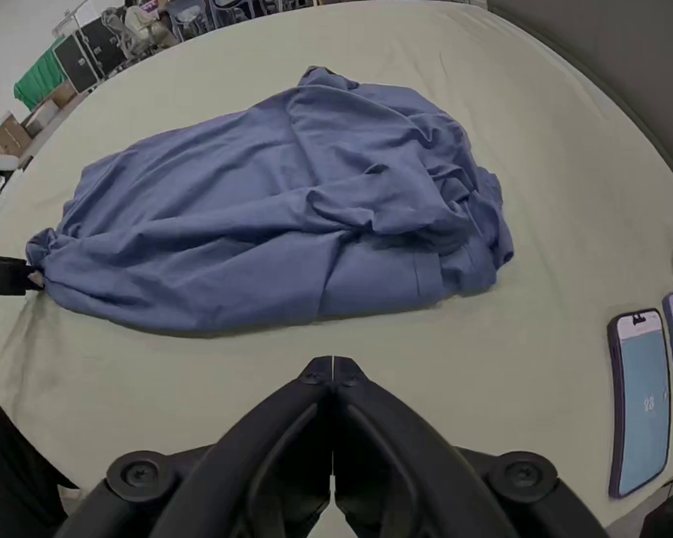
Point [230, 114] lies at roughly 376 mm from the camera.
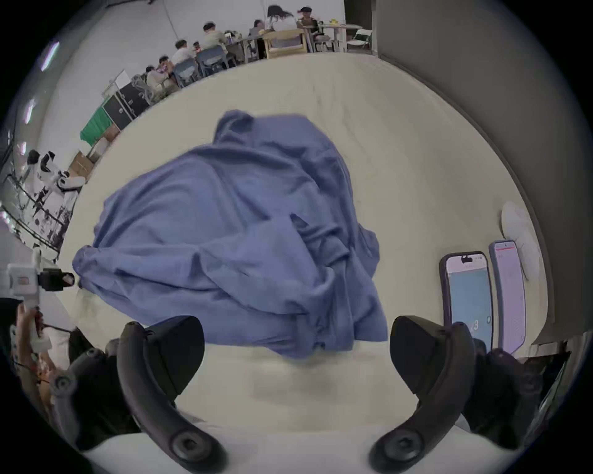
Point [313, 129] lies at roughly 269 mm from the camera.
